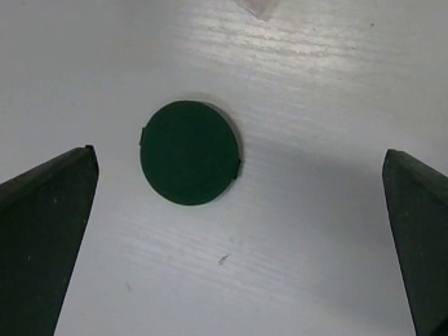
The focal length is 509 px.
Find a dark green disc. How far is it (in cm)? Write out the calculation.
Pixel: (191, 154)
Endpoints: (190, 100), (190, 204)
Span in pixels = 204 − 100 = 104 px
Real span ≈ 5.2 cm
Distance = focal length × real span / span in pixels = 509 × 5.2 / 104 = 25.5 cm
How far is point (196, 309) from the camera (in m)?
0.259
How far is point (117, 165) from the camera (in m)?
0.269
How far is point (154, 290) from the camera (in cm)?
26.5
